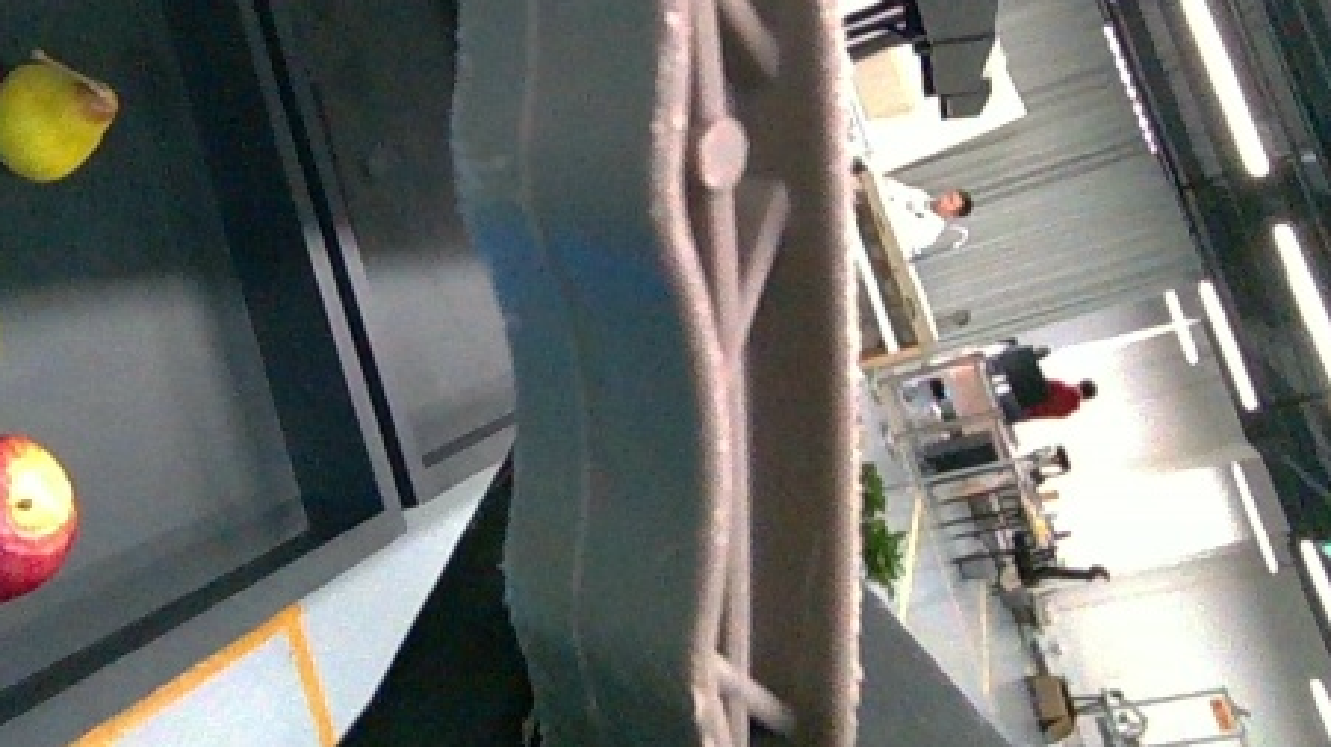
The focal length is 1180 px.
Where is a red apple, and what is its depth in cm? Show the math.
Position in the image: (19, 491)
Endpoints: (4, 436), (37, 586)
Size in the image = sqrt((37 - 4)**2 + (586 - 436)**2) = 154 px
Real size ~ 7.6 cm
Distance from the camera = focal length * real size / size in the image = 1180 * 7.6 / 154 = 58.2 cm
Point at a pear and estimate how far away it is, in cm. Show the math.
Position in the image: (51, 113)
Endpoints: (19, 175), (71, 70)
Size in the image = sqrt((71 - 19)**2 + (175 - 70)**2) = 117 px
Real size ~ 7.1 cm
Distance from the camera = focal length * real size / size in the image = 1180 * 7.1 / 117 = 71.6 cm
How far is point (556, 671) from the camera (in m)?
0.065
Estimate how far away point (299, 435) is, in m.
0.898
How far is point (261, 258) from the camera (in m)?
0.910
